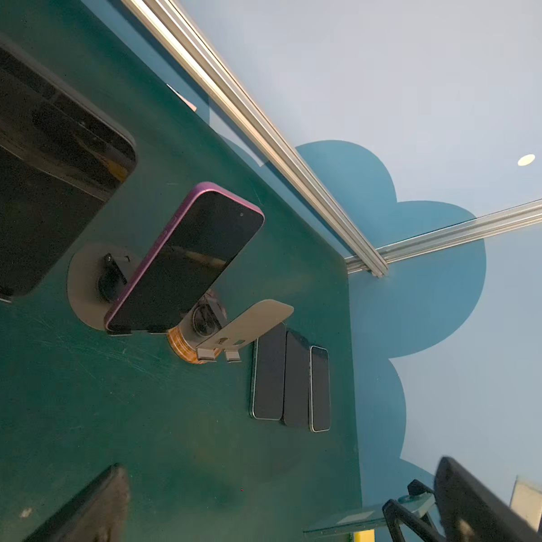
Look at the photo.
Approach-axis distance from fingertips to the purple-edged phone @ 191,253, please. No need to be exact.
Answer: 16 cm
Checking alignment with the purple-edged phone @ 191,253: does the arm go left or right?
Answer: left
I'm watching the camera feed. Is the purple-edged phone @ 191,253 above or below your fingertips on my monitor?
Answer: above
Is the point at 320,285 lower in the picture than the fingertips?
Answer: no
